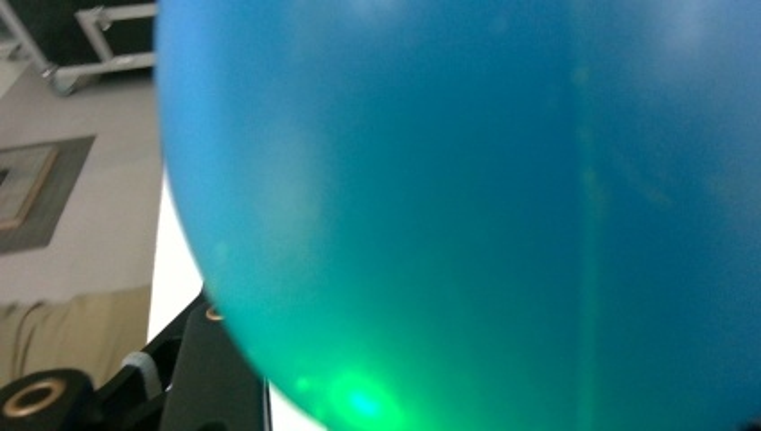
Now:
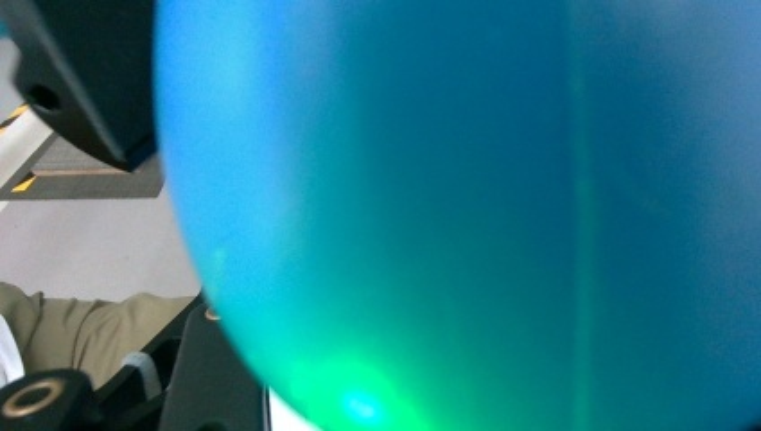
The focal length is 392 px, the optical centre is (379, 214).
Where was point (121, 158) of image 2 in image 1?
moved
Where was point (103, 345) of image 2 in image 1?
[46, 327]
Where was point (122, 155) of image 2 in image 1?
moved
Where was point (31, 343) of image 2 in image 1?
out of view
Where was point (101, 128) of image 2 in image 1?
moved
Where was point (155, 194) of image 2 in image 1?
[45, 243]
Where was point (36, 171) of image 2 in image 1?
out of view
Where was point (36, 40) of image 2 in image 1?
out of view
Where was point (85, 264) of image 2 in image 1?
out of view
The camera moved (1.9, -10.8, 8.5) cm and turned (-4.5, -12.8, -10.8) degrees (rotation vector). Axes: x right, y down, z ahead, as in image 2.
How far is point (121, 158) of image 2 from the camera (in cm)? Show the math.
Same point in image 1: it moved, so can't triangulate
Depth by eye: about 5.8 cm
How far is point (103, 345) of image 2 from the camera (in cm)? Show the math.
Same point in image 1: (46, 327)
Lens distortion: small
Corrected for the turn = (46, 327) rotated by (4.5, 12.8, 10.8) degrees = (168, 234)
Parallax in y = 234 - 345 = -111 px
Pixels from centre = 234 - 214 = 20 px
Depth = (focal length * move down - pixels from centre * move ahead) / parallax = (392 * (-10.8) - 20 * 8.5) / (-111) = (-4233.6 - 170) / (-111) = -4403.6 / (-111) = 39.7 cm
